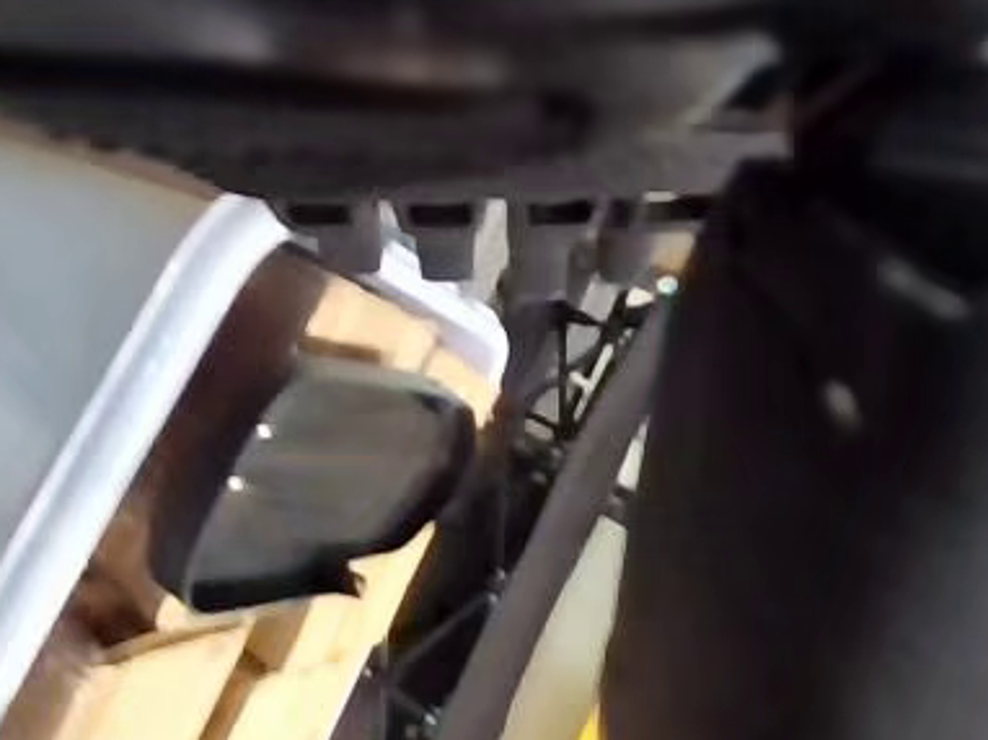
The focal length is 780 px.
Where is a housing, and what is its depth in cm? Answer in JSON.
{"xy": [316, 487], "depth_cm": 50.1}
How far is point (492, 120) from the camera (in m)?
0.061
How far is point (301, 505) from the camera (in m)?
0.497
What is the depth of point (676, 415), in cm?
6.5
